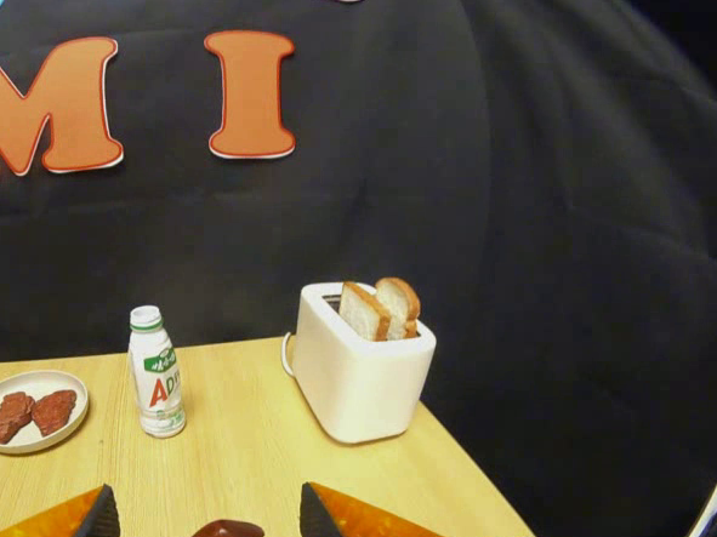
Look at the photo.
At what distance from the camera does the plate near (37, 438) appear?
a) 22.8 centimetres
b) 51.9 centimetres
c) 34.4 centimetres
c
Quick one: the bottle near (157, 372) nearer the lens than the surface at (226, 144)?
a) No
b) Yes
b
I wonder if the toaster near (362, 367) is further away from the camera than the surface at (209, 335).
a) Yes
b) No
b
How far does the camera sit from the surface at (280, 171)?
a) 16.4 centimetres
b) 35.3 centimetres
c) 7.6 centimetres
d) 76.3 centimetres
d
